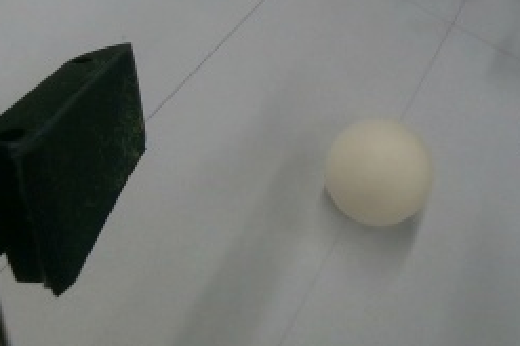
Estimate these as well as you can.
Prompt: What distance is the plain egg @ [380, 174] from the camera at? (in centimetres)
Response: Estimated at 15.8 centimetres.

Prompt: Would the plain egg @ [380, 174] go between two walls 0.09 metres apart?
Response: Yes

